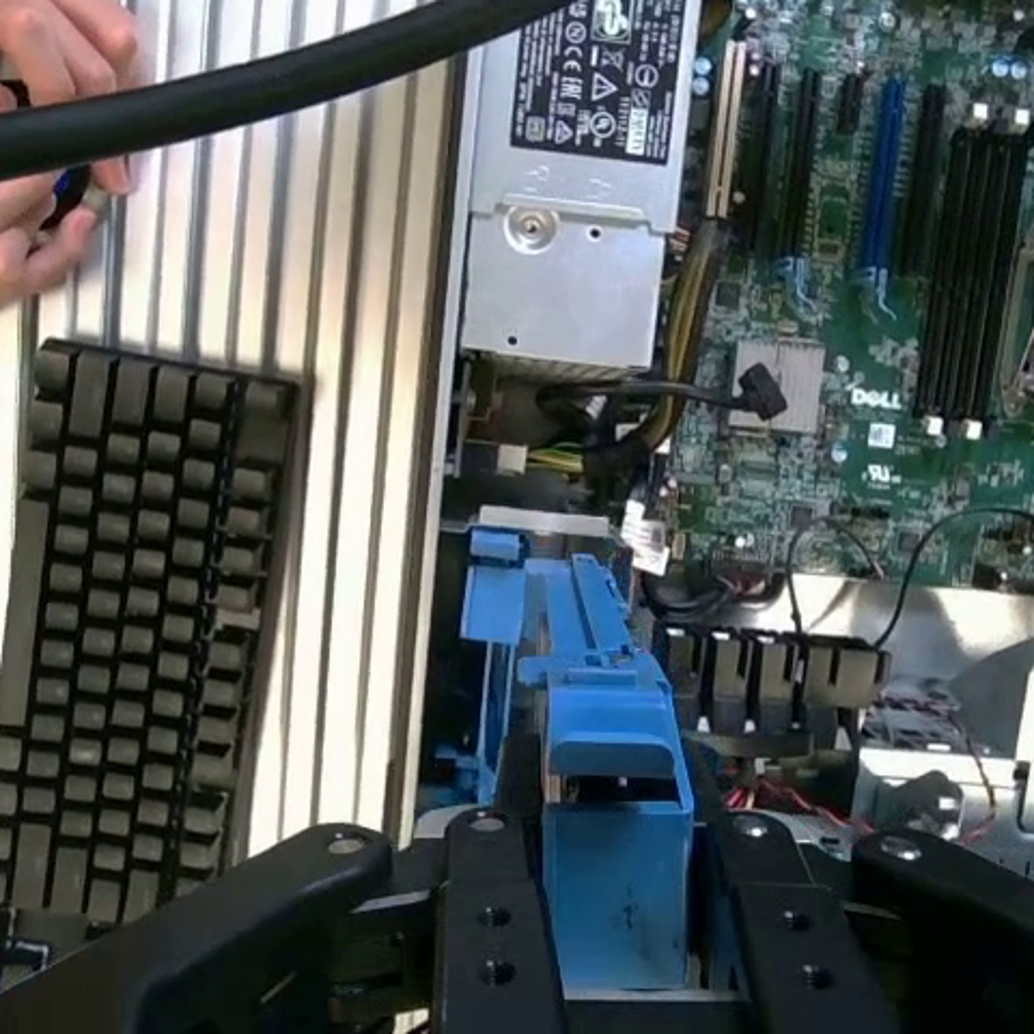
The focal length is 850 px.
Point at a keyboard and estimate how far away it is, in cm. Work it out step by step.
Location: (143, 593)
Opposite edges: (2, 671), (250, 699)
Size in pixels = sqrt((250 - 2)^2 + (699 - 671)^2) = 250 px
True size ≈ 12.2 cm
Depth = focal length * true size / size in pixels = 850 * 12.2 / 250 = 41.5 cm
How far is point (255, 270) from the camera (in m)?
0.432
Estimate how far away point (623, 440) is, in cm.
36.3
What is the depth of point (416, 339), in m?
0.438
